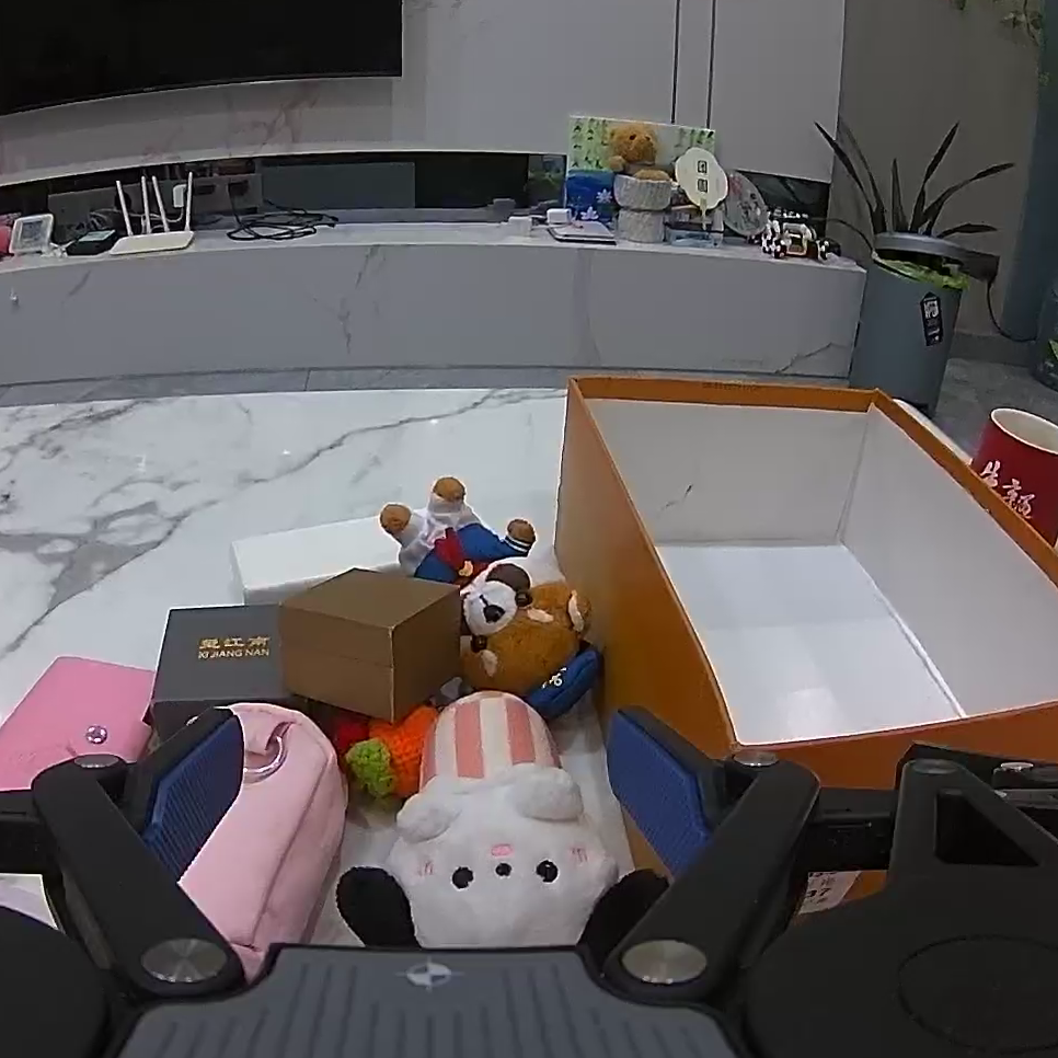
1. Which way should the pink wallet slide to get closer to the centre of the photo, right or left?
right
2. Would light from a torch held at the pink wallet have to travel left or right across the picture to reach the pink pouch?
right
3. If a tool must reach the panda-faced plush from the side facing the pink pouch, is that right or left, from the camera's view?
left
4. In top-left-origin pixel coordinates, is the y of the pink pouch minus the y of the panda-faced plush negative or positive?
positive
